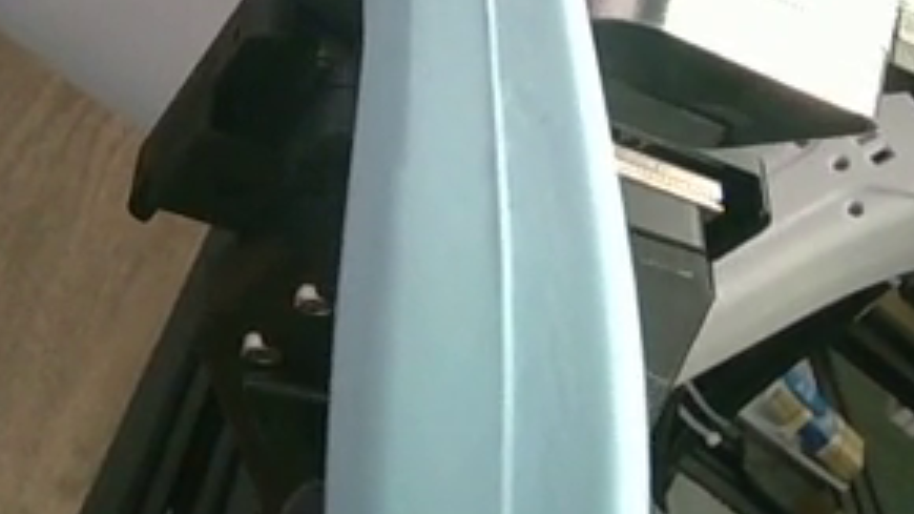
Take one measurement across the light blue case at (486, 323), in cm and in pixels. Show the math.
Real span ≈ 1.5 cm
Edges: (338, 323), (635, 323)
Span in pixels = 635 − 338 = 297 px
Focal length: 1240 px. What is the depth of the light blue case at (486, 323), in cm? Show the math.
Distance from the camera = focal length × real span / span in pixels = 1240 × 1.5 / 297 = 6.3 cm
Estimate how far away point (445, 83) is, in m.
0.07
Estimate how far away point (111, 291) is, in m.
0.60
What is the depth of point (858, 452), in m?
1.04
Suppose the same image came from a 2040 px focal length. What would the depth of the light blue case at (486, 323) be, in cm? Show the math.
Distance from the camera = focal length × real span / span in pixels = 2040 × 1.5 / 297 = 10.3 cm
